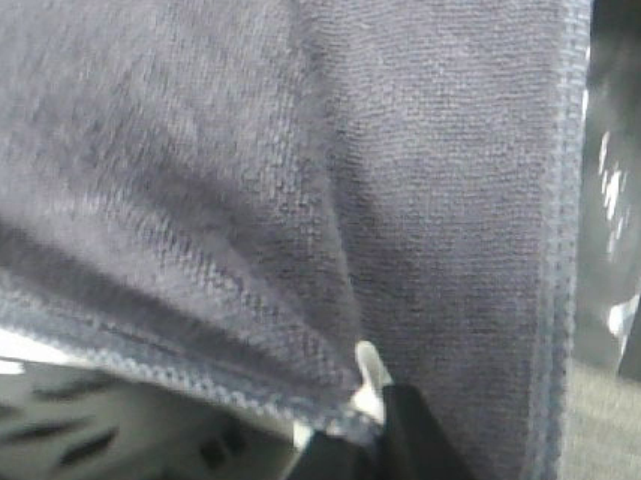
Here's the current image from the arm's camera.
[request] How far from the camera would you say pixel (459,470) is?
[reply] 8.9 centimetres
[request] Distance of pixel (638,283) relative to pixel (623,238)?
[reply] 1.8 centimetres
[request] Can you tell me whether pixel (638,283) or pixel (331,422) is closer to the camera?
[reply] pixel (331,422)
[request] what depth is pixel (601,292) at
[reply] 26.2 centimetres
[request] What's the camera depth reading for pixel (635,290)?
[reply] 25.8 centimetres
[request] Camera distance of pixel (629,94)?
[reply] 23.7 centimetres
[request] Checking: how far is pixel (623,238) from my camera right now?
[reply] 25.3 centimetres
